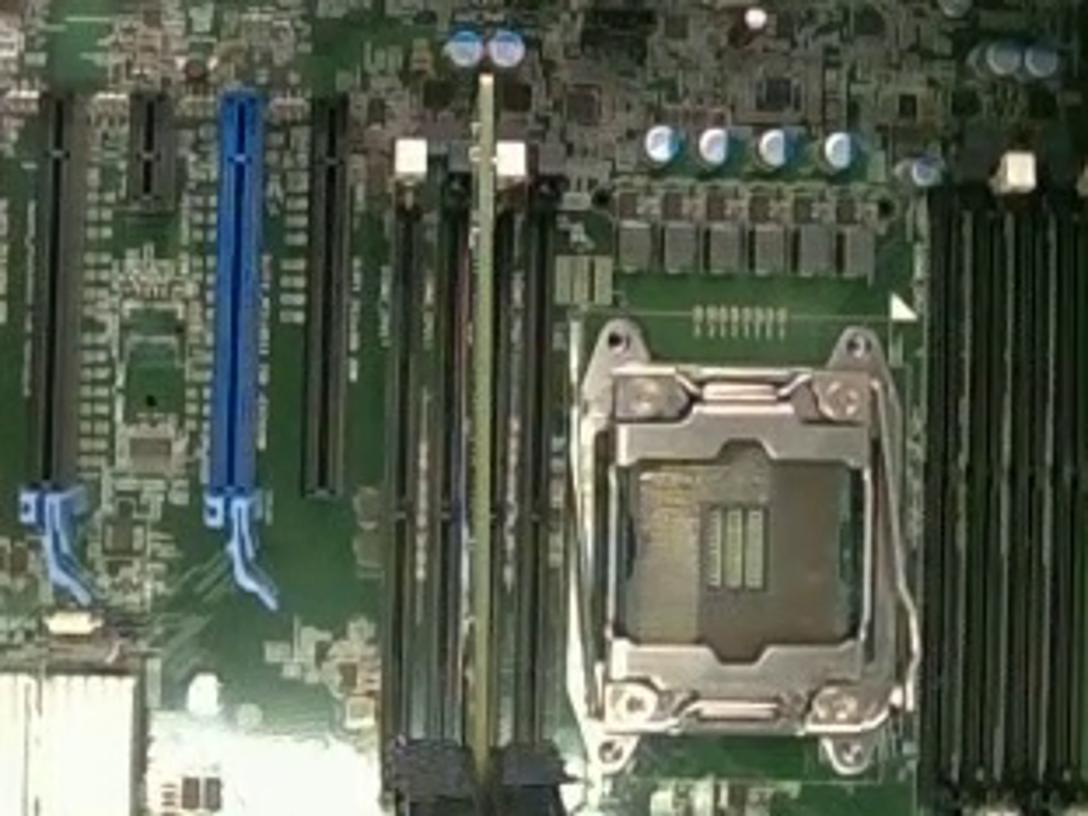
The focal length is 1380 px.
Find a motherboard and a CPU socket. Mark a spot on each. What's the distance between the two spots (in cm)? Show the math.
Motherboard: pixel (176, 239), depth ≈ 31.7 cm
CPU socket: pixel (743, 569), depth ≈ 31.5 cm
Gap in the image plane ≈ 15.0 cm
Depth gap = 31.7 − 31.5 = 0.2 cm
Straight-line distance = √(gap in the image plane² + depth gap²) = √(15.0² + 0.2²) = 15.0 cm
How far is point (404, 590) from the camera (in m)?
0.314
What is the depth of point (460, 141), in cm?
30.6
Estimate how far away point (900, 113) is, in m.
0.322
